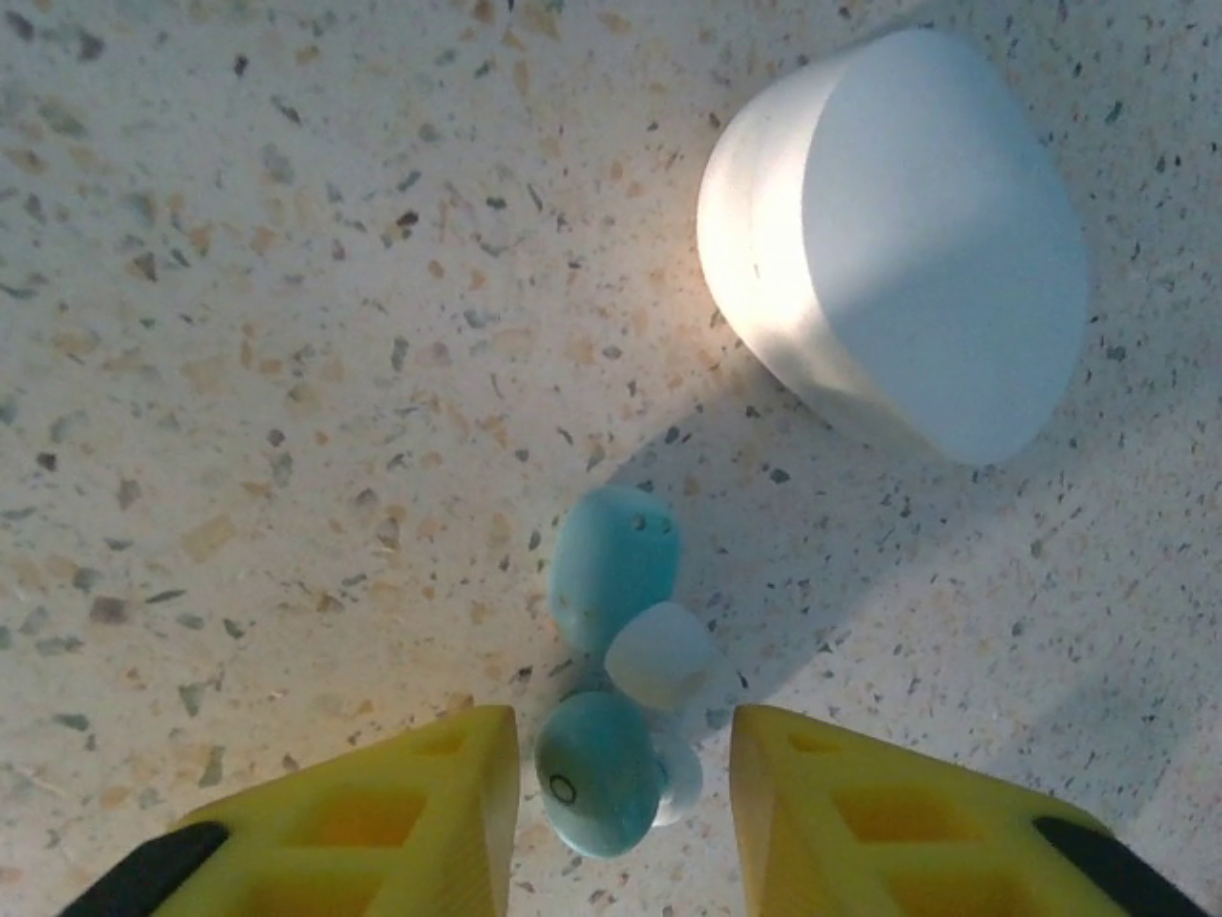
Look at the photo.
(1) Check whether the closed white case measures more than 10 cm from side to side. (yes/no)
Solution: no
